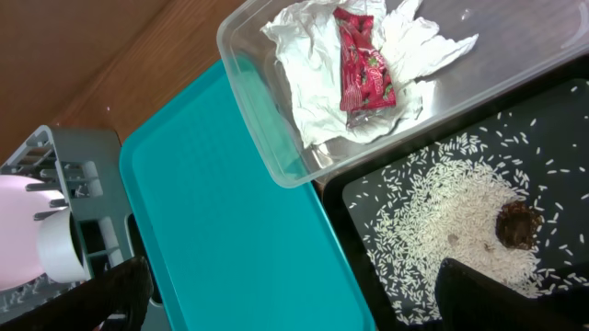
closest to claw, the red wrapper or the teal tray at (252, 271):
the red wrapper
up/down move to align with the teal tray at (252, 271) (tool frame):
23 centimetres down
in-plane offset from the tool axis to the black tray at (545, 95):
23 centimetres to the right / 2 centimetres up
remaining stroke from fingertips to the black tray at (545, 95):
20 centimetres
